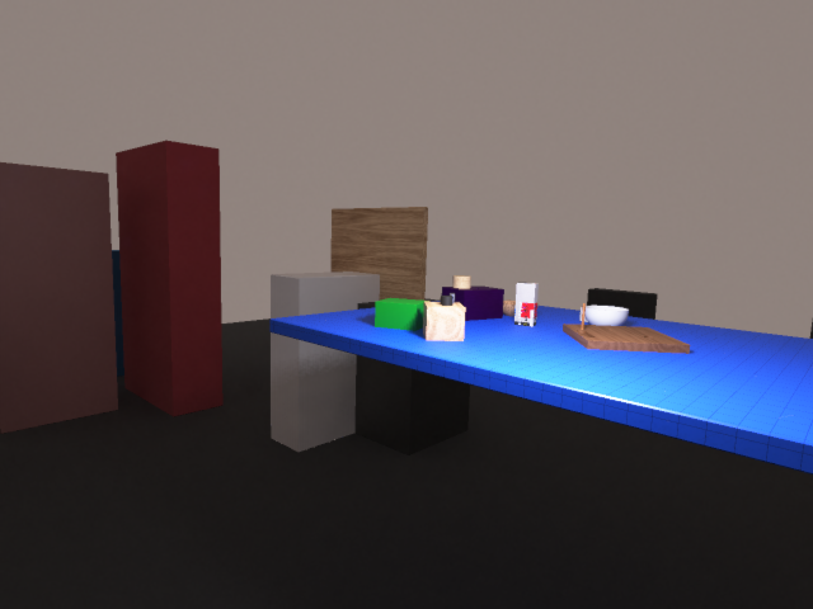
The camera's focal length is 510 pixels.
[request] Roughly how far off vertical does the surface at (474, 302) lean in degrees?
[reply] 0 deg.
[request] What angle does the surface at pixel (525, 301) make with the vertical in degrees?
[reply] 0 deg.
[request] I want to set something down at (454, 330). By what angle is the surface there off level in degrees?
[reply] 90 deg.
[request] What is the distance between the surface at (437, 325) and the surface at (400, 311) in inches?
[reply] 5 inches.
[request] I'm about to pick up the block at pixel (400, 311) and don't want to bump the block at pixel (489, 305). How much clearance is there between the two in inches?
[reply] 4 inches.
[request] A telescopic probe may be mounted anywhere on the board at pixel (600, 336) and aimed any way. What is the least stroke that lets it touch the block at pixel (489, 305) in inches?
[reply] 7 inches.
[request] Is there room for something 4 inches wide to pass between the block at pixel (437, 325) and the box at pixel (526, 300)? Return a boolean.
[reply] True
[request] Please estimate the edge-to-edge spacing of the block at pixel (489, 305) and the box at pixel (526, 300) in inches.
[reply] 3 inches.
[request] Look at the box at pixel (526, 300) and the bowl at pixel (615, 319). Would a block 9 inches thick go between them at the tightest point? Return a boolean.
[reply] False
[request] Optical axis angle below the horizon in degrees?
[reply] 7 deg.
